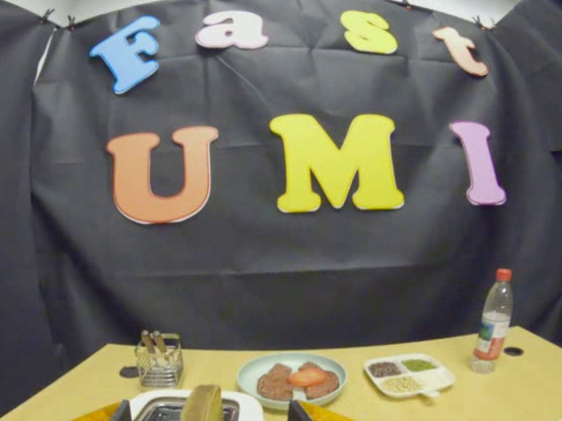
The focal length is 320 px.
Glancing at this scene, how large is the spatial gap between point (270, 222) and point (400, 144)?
0.484 meters

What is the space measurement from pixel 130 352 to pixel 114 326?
0.517 feet

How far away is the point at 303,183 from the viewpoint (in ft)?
2.872

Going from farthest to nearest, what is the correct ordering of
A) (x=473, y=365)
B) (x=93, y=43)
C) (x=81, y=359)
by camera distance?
(x=93, y=43) > (x=81, y=359) > (x=473, y=365)

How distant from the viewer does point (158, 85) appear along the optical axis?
87.6cm

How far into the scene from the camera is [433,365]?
530mm

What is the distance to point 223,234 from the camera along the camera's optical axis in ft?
2.754

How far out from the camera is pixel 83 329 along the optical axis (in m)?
0.743

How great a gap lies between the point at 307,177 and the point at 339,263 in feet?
0.908

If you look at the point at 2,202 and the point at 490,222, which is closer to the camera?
the point at 2,202

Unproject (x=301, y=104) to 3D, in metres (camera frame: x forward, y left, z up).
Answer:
(0.897, -0.073, 0.362)

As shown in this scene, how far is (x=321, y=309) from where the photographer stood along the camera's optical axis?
0.826 metres

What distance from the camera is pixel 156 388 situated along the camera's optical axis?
45.3cm

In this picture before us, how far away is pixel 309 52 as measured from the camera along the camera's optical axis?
36.02 inches

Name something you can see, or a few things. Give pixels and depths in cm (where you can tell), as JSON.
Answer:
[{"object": "plate", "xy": [249, 378], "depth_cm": 52.2}, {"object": "desk", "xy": [469, 419]}]

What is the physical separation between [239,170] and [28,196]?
61.0 cm

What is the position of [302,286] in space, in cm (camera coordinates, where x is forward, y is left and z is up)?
(83.1, -6.2, -23.0)

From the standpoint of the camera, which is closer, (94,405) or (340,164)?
(94,405)
